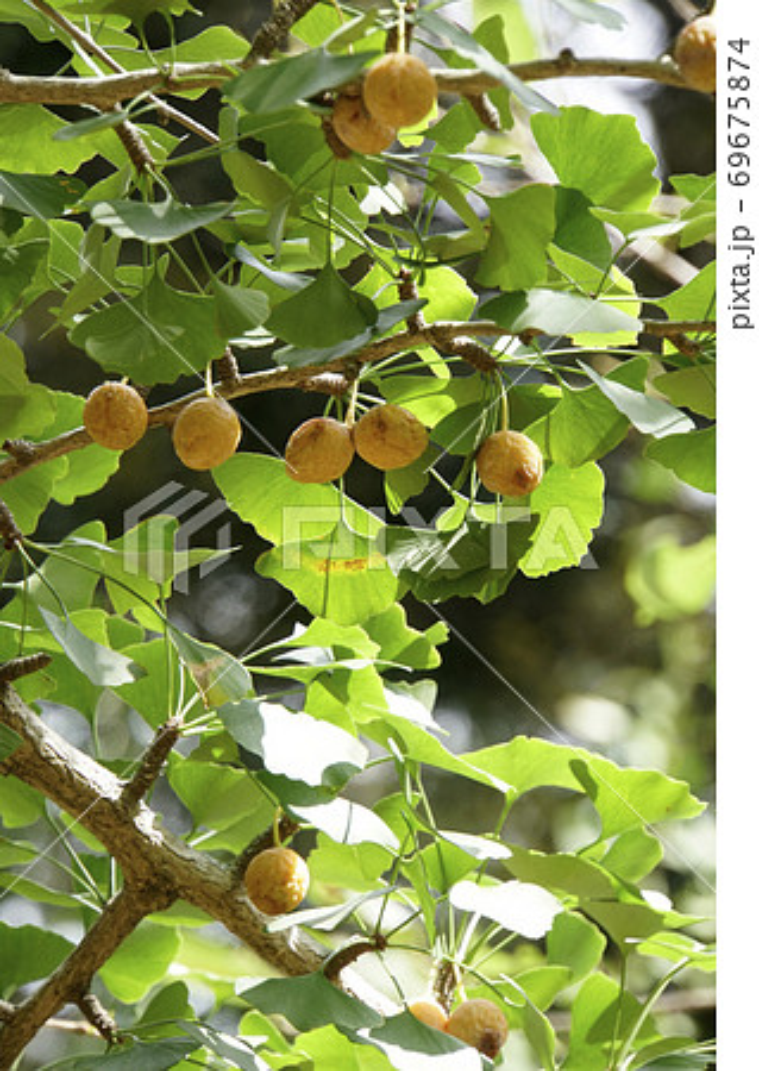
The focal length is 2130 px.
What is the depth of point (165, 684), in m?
0.987
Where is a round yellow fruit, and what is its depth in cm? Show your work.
Position in the image: (698, 53)
Edges: (698, 20), (698, 89)
Size in the image = 89 − 20 = 69 px
Physical size ≈ 2.3 cm
Distance from the camera = focal length × physical size ÷ size in the image = 2130 × 2.3 ÷ 69 = 71.0 cm
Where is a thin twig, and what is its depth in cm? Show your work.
Position in the image: (151, 765)
Edges: (127, 810), (177, 719)
Size in the image = √((177 − 127)² + (810 − 719)²) = 104 px
Physical size ≈ 4.5 cm
Distance from the camera = focal length × physical size ÷ size in the image = 2130 × 4.5 ÷ 104 = 92.2 cm
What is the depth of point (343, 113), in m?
0.709
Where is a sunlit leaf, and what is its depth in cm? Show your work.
Position in the image: (279, 736)
Edges: (220, 712), (360, 767)
Size in the image = √((360 − 220)² + (767 − 712)²) = 150 px
Physical size ≈ 6.0 cm
Distance from the camera = focal length × physical size ÷ size in the image = 2130 × 6.0 ÷ 150 = 85.2 cm
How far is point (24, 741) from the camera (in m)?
0.933
